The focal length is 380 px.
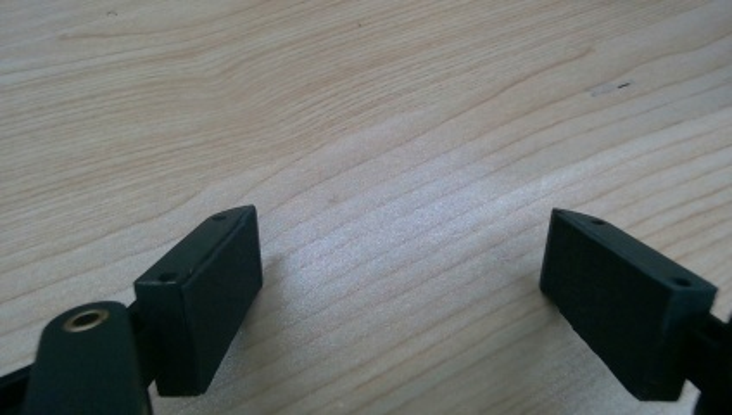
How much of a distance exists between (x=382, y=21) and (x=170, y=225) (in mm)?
115

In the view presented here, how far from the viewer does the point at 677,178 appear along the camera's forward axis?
0.12 metres

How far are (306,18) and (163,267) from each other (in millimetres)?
128

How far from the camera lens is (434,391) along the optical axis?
3.65 inches

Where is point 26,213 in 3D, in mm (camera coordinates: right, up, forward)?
(-103, -2, 113)

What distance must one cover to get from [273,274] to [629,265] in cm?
8.3

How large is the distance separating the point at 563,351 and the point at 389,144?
79 millimetres

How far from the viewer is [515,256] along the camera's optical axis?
4.31 inches

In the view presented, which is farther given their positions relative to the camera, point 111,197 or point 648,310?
point 111,197

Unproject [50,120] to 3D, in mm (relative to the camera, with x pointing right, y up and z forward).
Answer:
(-110, 31, 129)

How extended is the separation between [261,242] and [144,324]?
0.05m

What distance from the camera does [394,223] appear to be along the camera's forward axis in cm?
11.4

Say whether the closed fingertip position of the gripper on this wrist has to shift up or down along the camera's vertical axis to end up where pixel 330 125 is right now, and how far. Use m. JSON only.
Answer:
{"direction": "up", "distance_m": 0.036}

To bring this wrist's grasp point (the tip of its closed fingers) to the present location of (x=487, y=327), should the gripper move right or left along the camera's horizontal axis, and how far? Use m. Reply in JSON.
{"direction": "right", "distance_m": 0.023}

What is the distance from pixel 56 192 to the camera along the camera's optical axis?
0.382 ft

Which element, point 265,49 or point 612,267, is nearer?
point 612,267

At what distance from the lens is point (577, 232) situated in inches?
3.03

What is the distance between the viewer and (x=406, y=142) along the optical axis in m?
0.13

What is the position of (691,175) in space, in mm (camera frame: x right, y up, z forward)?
(107, 11, 122)

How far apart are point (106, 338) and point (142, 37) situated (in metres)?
0.14

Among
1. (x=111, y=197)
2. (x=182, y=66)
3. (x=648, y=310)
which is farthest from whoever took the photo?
(x=182, y=66)

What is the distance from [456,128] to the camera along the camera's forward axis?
0.429ft

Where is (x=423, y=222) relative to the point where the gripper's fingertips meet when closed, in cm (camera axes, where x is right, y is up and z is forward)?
(0.8, 0.3, 0.1)

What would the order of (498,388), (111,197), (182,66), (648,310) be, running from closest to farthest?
(648,310), (498,388), (111,197), (182,66)

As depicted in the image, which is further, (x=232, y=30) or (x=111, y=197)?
(x=232, y=30)

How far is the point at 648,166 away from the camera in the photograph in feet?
0.41

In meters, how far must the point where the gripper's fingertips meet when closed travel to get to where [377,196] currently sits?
0.01
